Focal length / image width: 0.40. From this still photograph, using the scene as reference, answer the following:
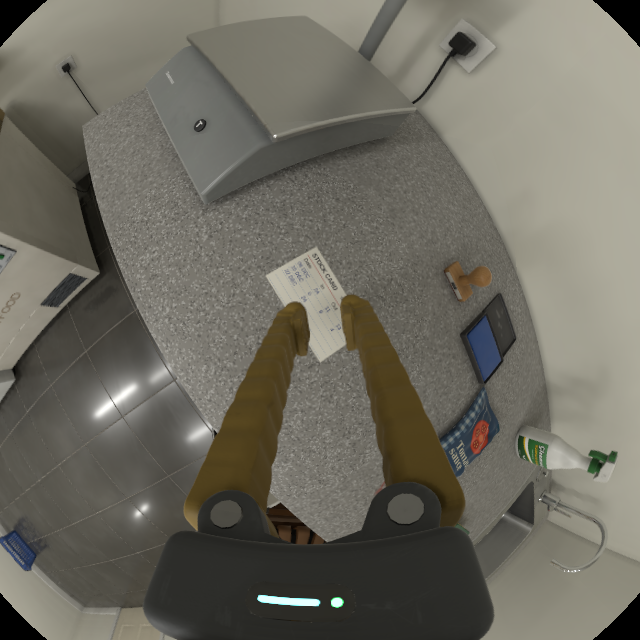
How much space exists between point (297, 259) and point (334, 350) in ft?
0.408

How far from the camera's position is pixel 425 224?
1.202 feet

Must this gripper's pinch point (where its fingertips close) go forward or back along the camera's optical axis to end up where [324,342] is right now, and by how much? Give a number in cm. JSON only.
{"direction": "forward", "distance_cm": 8.4}

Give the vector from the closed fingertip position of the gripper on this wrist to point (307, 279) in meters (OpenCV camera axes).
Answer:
(-0.020, -0.052, 0.081)

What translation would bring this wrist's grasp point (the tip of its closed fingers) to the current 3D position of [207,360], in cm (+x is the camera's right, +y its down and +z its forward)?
(-13.9, 4.8, 4.7)

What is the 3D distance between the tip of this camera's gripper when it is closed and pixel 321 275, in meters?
0.103

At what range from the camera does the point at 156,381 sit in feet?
3.417

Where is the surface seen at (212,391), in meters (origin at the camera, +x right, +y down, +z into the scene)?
(-0.131, 0.087, 0.281)

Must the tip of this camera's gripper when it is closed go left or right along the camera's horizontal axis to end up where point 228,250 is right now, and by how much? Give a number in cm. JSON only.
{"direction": "left", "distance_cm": 11.7}

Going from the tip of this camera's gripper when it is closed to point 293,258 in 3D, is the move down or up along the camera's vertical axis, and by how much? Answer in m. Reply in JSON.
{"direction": "up", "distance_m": 0.078}

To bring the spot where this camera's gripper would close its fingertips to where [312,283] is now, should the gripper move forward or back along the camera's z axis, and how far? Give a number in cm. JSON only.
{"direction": "forward", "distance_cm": 8.2}

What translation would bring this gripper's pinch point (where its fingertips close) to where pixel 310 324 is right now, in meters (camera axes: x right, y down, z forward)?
(-0.016, 0.005, 0.080)

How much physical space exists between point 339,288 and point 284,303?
0.074m

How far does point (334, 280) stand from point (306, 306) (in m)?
0.050

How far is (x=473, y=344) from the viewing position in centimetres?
36.7

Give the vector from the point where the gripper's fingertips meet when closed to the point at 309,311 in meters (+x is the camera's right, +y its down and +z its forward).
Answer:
(-0.018, -0.011, 0.080)

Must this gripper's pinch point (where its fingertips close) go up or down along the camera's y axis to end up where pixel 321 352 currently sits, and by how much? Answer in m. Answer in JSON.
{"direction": "down", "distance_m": 0.040}

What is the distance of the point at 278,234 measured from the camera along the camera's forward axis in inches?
12.10

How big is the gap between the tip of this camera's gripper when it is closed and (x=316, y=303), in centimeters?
8.6

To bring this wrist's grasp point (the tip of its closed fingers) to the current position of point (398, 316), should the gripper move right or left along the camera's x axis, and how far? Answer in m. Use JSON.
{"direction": "right", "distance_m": 0.106}
